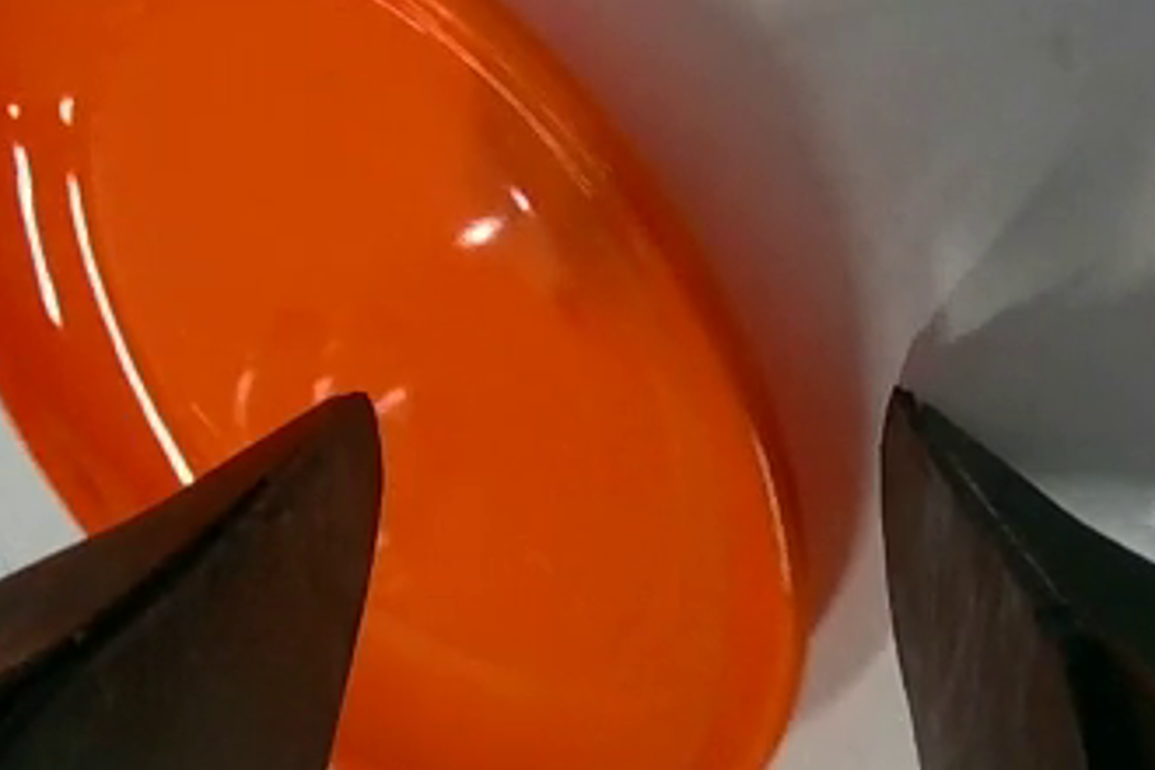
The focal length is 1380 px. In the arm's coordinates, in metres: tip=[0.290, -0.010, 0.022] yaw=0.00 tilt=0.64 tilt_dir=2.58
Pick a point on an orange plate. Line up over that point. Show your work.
Orange plate: pixel (246, 166)
Going straight down, the gripper lands at: (664, 400)
Error right in the image ≈ -0.064 m
Error up in the image ≈ 0.012 m
Image right, in the arm's axes = (cos(yaw), sin(yaw)) = (cos(0.00), sin(0.00)) = (1.000, 0.000)
Image up, in the arm's axes = (-sin(yaw), cos(yaw)) = (0.000, 1.000)
Move = error right × image right + error up × image up = -0.064 × (1.000, 0.000) + 0.012 × (0.000, 1.000) = (-0.064, 0.012) m
Goal = tip + move = (0.290, -0.010) + (-0.064, 0.012) = (0.226, 0.002) m
Distance to move = √((-0.064)² + 0.012²) = 0.065 m
Lined up before the move (within 0.02 m)? 0.065 ≥ 0.02, so no
